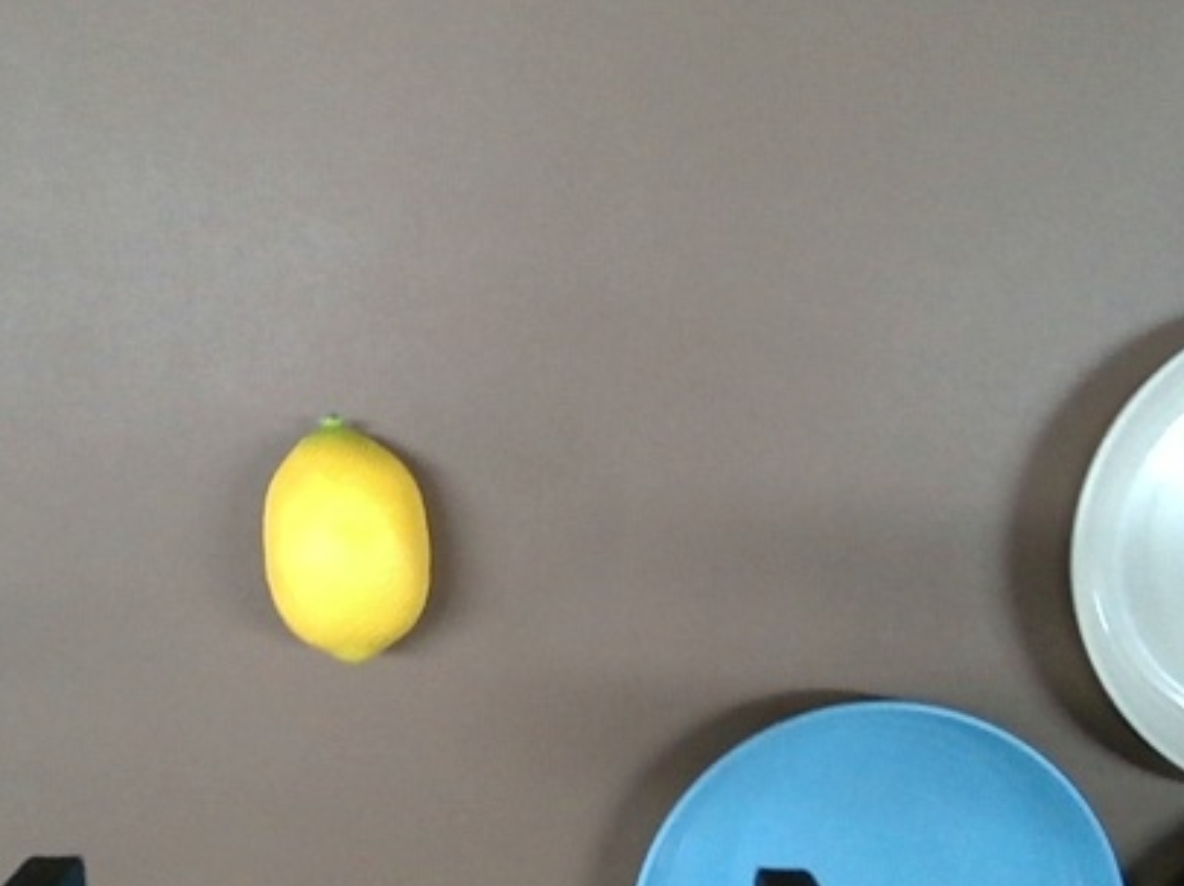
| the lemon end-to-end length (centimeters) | 8.8 |
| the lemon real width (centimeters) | 6.0 |
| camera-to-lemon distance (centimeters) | 39.9 |
